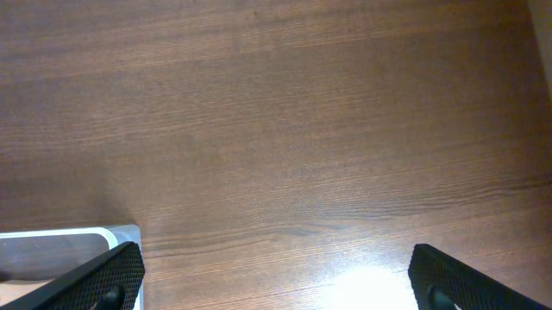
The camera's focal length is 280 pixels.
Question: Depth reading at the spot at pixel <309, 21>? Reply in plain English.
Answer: The camera is 0.432 metres from the spot at pixel <309, 21>.

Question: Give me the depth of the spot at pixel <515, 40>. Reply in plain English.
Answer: 0.459 metres, roughly.

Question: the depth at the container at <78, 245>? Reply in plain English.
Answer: Around 0.371 metres.

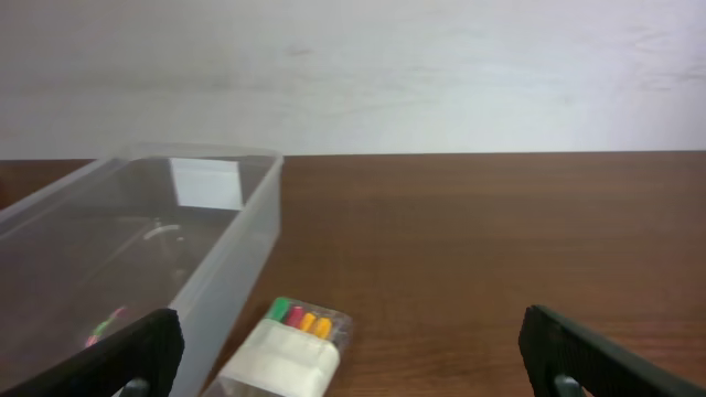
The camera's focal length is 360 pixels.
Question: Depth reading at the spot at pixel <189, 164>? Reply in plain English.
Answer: The camera is 0.402 metres from the spot at pixel <189, 164>.

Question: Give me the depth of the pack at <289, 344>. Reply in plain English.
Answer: 0.252 metres, roughly.

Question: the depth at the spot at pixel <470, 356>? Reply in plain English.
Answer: Around 0.282 metres.

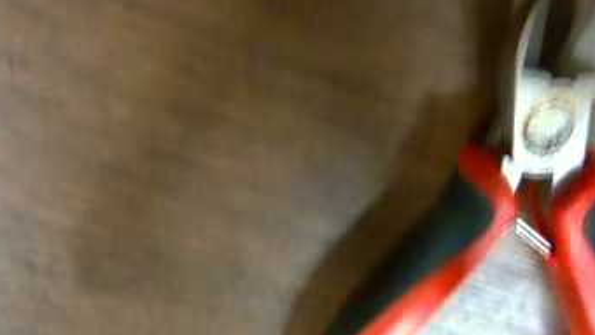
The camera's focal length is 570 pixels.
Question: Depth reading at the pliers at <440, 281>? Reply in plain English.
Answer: The camera is 0.100 metres from the pliers at <440, 281>.

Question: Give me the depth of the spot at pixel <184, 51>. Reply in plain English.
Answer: 0.093 metres, roughly.

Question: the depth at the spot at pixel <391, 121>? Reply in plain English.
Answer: Around 0.101 metres.

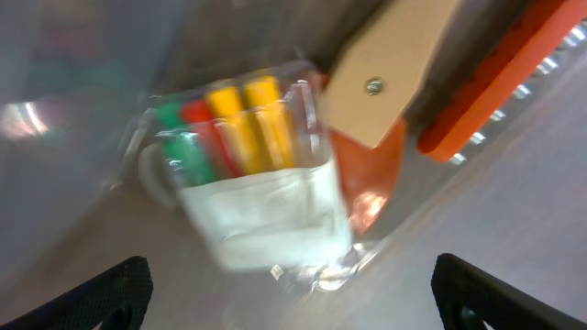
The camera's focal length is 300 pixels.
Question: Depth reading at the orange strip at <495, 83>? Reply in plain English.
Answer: The camera is 0.117 metres from the orange strip at <495, 83>.

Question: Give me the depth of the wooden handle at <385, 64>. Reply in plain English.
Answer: 0.119 metres, roughly.

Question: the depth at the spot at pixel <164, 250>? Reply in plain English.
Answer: Around 0.193 metres.

